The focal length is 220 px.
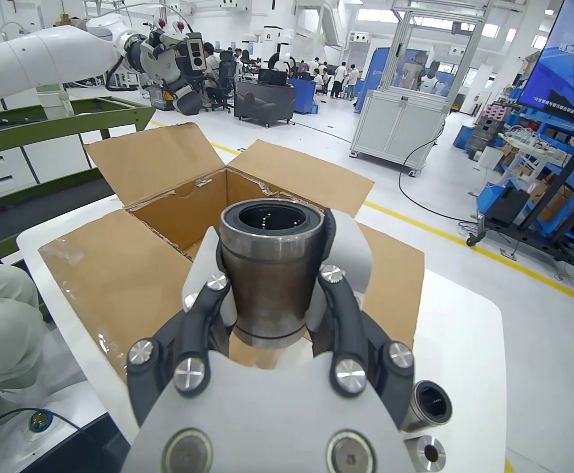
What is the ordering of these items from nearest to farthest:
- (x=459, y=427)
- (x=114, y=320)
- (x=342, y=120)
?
(x=114, y=320), (x=459, y=427), (x=342, y=120)

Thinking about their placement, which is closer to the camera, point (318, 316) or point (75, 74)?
point (318, 316)

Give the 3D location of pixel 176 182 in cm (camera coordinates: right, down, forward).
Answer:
(-19.3, -8.4, 40.1)

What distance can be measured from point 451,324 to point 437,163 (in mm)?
3812

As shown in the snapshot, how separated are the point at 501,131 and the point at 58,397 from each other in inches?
220.47

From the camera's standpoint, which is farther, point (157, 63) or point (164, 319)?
point (157, 63)

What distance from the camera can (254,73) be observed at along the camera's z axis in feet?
13.212

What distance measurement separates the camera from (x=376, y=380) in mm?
65

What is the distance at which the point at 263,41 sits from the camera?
3.933 meters

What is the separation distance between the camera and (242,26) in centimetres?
512.5

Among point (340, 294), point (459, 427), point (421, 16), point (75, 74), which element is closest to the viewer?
point (340, 294)

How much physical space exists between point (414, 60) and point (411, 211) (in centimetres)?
203.0

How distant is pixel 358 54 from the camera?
16.882 ft

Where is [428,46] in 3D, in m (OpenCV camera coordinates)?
(1.886, -2.257, 2.414)

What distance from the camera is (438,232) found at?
1.770m

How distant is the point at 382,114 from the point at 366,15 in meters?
4.328

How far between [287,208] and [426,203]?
8.514 ft

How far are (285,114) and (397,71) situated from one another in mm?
2032

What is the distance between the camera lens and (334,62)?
5.436m

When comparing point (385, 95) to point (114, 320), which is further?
point (385, 95)

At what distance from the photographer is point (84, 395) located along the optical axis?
46.3cm

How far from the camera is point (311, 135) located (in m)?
3.769

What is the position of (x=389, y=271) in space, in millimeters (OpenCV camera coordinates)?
(150, 60, 284)
